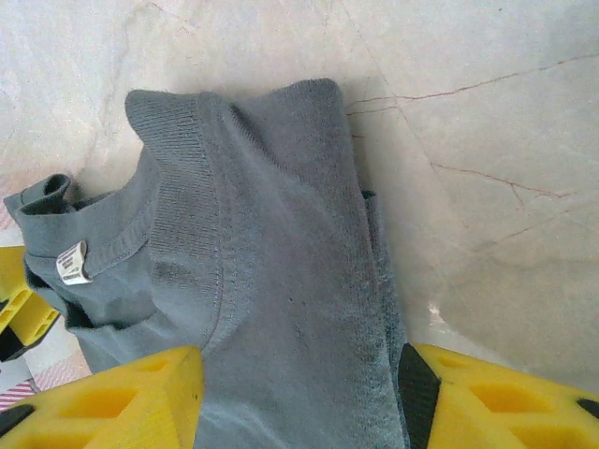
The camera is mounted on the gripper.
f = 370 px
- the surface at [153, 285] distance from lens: 13.2 cm
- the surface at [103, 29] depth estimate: 14.9 cm
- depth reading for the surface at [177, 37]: 12.4 cm
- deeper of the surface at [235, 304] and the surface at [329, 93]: the surface at [235, 304]
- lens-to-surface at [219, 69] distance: 11.8 cm
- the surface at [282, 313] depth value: 11.3 cm
